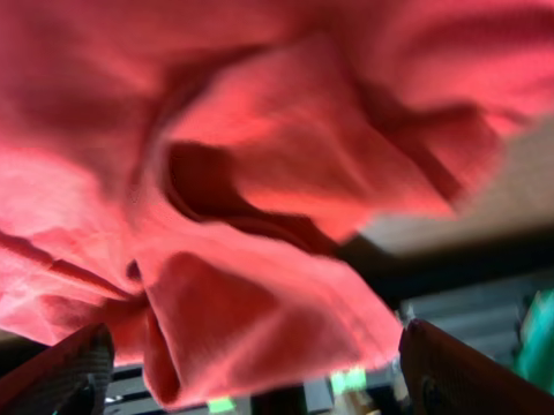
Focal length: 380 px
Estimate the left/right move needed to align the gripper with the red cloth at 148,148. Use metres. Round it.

0.03 m to the left

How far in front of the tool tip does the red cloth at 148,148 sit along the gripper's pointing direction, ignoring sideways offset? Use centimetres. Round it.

approximately 4 cm

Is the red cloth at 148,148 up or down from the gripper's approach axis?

up

